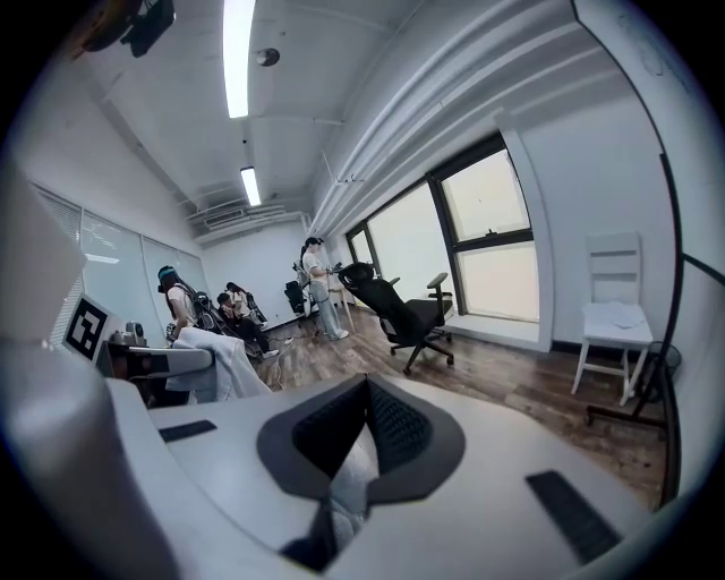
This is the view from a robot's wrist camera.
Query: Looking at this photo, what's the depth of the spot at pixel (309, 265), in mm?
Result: It's roughly 2387 millimetres from the lens.
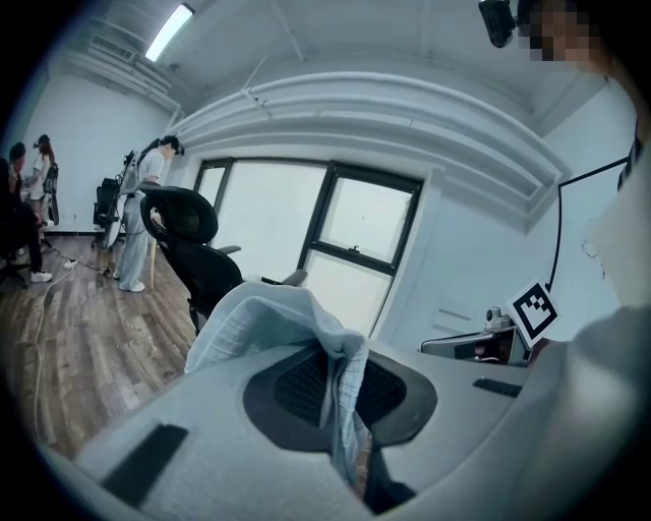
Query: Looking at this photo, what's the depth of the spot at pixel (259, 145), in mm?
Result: It's roughly 1383 millimetres from the lens.
